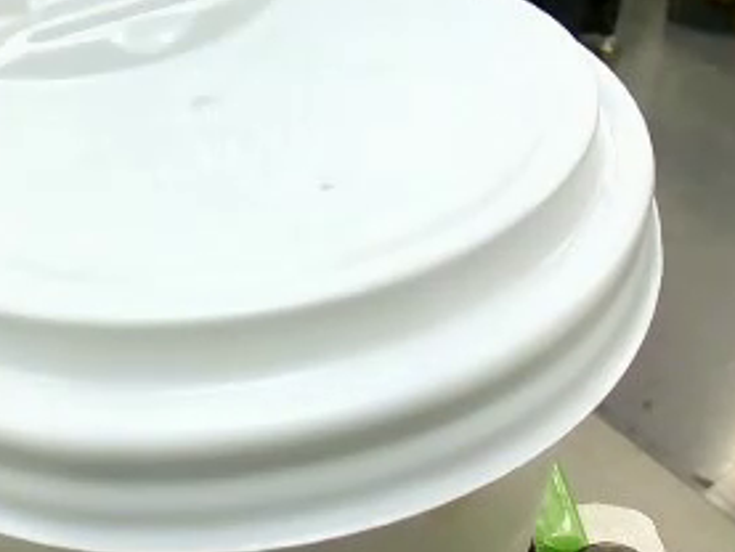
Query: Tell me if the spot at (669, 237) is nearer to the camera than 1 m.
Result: no
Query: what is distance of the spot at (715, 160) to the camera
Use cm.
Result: 308.2 cm
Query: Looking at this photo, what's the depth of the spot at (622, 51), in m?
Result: 3.887 m
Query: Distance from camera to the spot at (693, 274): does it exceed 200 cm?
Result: yes
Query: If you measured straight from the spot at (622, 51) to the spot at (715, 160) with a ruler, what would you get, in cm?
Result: 97.7 cm
